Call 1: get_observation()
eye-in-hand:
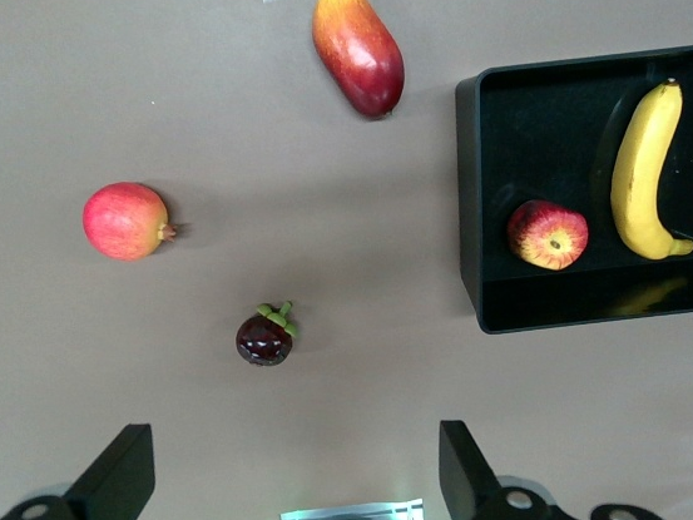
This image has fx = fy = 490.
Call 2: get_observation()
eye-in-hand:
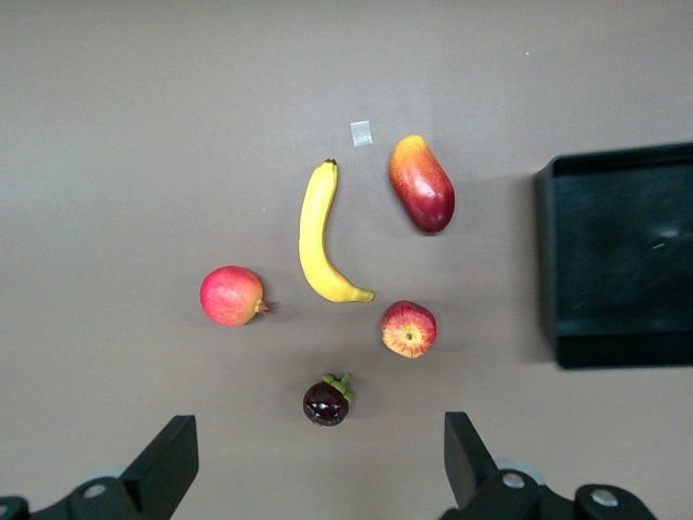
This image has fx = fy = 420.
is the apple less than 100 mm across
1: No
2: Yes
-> 2
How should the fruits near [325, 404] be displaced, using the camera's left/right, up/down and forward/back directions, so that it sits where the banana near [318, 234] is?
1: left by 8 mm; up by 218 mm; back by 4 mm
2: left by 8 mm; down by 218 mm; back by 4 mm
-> 1
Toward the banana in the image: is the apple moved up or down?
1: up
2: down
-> 1
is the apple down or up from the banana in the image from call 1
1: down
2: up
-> 1
